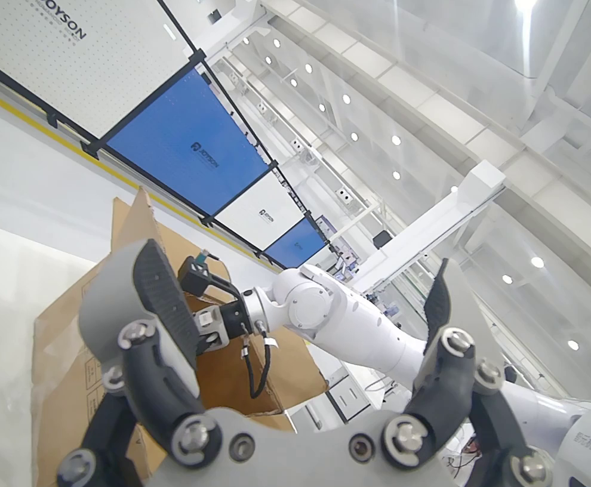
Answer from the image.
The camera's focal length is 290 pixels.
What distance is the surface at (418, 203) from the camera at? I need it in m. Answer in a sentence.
In this image, the depth of the surface at (418, 203) is roughly 7.53 m.
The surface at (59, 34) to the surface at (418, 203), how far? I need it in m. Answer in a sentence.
A straight line from the surface at (59, 34) to the surface at (418, 203) would be 7.54 m long.
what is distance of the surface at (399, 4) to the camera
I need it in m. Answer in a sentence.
The surface at (399, 4) lies at roughly 5.06 m from the camera.
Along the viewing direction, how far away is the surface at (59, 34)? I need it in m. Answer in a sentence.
Looking through the camera, the surface at (59, 34) is about 1.66 m away.
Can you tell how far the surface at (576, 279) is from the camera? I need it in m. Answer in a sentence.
The camera sees the surface at (576, 279) at a depth of 5.08 m.
